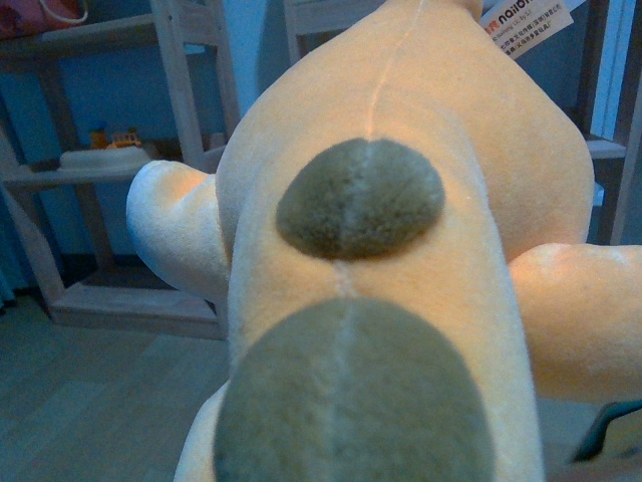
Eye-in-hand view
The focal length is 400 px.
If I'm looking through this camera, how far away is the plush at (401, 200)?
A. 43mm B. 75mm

B

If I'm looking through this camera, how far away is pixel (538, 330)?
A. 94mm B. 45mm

A

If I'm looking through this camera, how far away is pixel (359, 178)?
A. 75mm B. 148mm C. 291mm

A

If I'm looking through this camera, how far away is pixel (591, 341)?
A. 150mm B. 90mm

B

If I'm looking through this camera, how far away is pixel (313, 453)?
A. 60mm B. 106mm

A

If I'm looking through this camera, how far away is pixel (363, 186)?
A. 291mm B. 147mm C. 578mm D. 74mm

D

